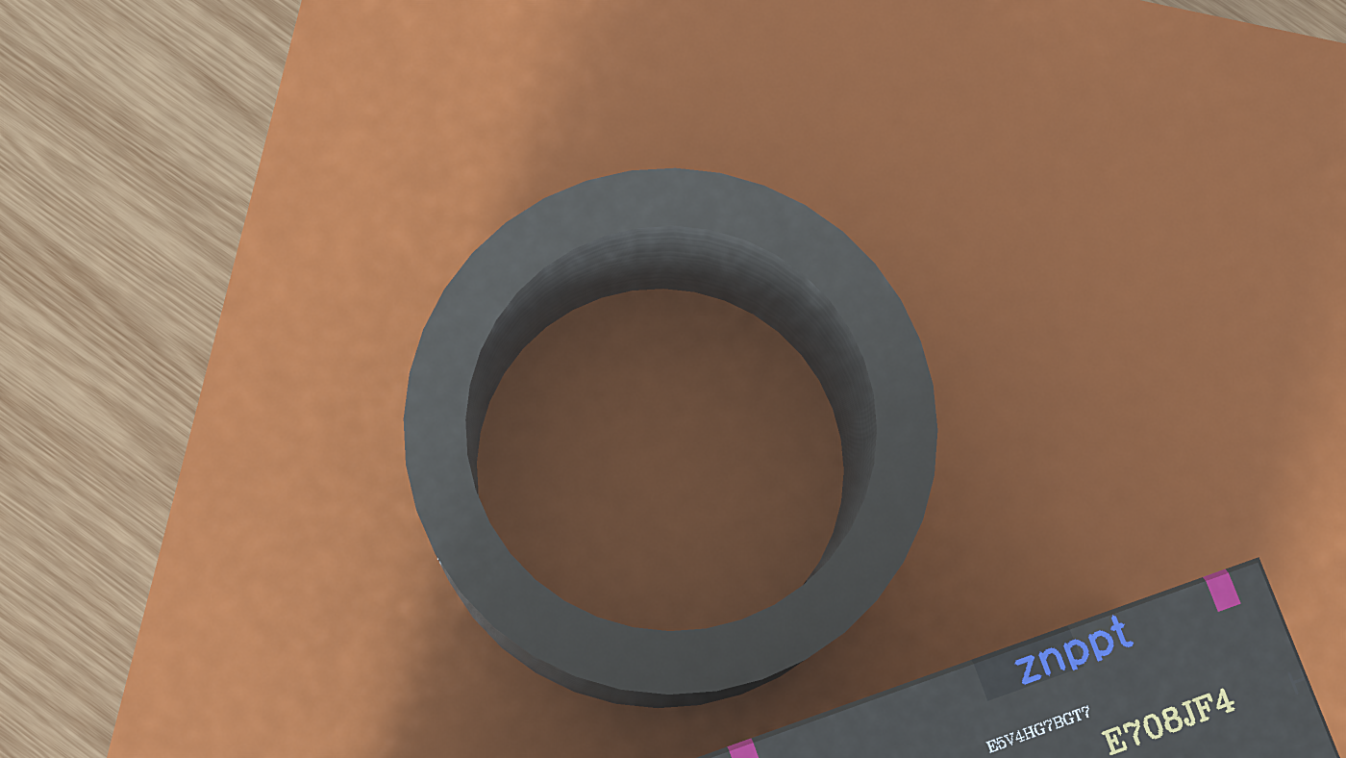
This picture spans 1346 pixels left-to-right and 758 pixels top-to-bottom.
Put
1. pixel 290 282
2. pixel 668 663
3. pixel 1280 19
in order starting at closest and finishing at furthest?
pixel 668 663, pixel 290 282, pixel 1280 19

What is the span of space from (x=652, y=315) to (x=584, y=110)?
4.7 centimetres

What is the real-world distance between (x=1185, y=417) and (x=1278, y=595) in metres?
0.041

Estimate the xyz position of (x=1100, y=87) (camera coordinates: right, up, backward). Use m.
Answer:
(0.093, 0.063, -0.455)

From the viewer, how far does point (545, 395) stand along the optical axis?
435mm

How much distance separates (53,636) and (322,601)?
484 mm

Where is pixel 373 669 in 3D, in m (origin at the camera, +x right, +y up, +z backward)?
(-0.060, -0.058, -0.422)

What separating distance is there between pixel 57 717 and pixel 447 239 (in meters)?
0.497

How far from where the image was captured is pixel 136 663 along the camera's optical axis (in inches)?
16.53

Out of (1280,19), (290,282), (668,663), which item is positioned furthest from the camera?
(1280,19)

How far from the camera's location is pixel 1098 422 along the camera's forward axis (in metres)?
0.440

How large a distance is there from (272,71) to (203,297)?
10.6cm

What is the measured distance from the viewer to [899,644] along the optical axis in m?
0.428

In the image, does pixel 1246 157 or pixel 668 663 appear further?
pixel 1246 157

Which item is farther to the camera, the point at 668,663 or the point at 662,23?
the point at 662,23

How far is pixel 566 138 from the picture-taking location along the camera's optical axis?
44.7cm

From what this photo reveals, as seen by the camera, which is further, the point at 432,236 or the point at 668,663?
the point at 432,236

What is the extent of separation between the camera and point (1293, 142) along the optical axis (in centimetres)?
45.5

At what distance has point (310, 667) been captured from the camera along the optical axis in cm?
42.1

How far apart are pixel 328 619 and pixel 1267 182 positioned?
0.722ft

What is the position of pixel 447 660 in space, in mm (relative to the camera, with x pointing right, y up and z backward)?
(-46, -57, -423)

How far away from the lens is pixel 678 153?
17.61 inches

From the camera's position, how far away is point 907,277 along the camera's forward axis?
0.444 metres
